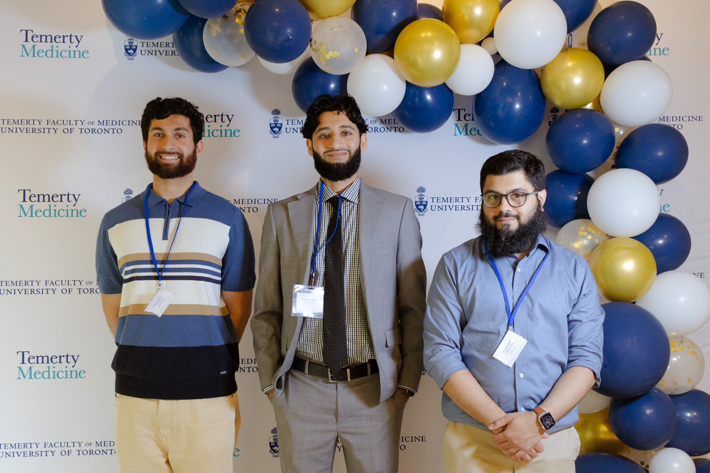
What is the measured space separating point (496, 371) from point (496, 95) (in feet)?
4.64

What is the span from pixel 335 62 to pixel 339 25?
17cm

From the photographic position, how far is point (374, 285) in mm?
1943

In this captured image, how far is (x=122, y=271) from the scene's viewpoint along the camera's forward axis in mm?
2107

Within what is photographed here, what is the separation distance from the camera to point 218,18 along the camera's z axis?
2.35 metres

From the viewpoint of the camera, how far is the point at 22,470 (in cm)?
278

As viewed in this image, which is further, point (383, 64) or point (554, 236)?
point (554, 236)

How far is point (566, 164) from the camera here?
2.40 m

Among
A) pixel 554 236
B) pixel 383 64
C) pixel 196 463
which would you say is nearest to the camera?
pixel 196 463

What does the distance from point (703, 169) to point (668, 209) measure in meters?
0.29

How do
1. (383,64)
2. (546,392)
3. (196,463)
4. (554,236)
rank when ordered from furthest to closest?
(554,236), (383,64), (196,463), (546,392)

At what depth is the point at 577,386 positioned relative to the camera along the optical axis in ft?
5.39

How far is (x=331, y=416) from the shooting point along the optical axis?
6.43 ft

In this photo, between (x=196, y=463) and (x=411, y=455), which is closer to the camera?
(x=196, y=463)

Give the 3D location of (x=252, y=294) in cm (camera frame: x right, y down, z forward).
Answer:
(-52, 30, 244)

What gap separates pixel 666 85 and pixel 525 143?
0.72 m

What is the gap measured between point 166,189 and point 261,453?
1.67 meters

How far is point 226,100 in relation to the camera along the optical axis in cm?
283

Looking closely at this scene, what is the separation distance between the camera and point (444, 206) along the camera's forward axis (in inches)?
111

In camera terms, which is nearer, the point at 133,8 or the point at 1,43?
the point at 133,8

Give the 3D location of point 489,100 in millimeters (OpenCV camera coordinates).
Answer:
(687, -693, 2428)

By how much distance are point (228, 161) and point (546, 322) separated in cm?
198

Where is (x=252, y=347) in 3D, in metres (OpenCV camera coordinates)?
(-0.62, 0.67, 2.87)
